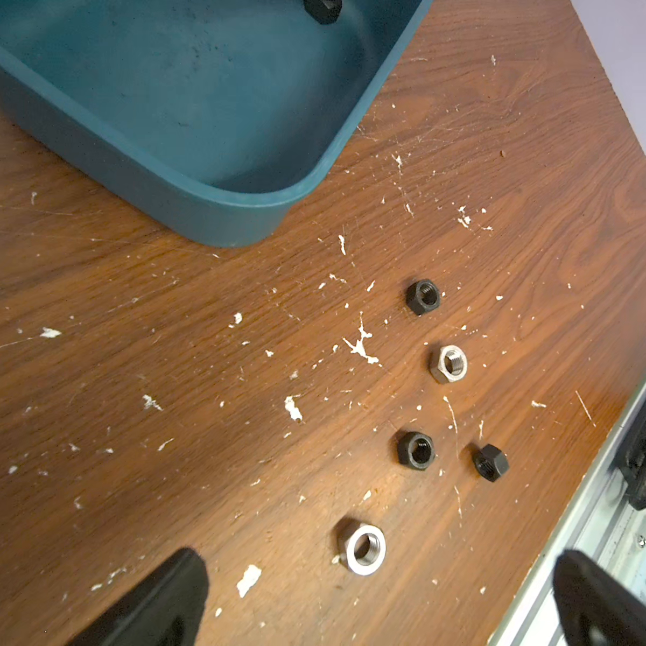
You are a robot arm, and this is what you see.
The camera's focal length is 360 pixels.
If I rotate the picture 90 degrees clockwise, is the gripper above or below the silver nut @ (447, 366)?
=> Above
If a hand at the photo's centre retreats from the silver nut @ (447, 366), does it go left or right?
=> Left
